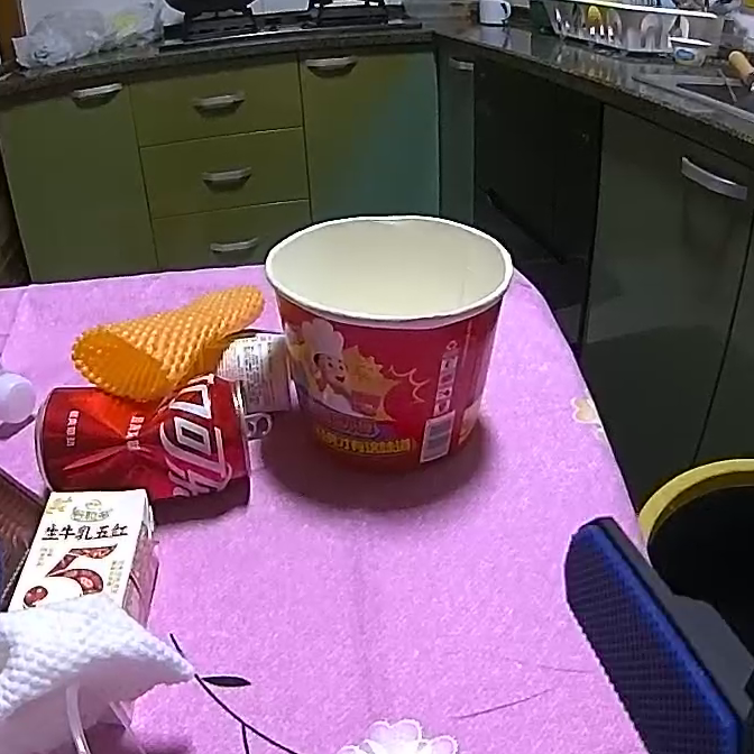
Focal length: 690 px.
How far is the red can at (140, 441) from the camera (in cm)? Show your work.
Actual size ~ 10.6 cm
Edges: (39, 451), (242, 431)
Size in the image = sqrt((242 - 39)**2 + (451 - 431)**2) = 204 px
Depth = focal length * actual size / size in the image = 690 * 10.6 / 204 = 35.9 cm
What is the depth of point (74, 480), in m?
0.341
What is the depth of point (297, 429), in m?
0.418
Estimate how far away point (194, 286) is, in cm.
56.1
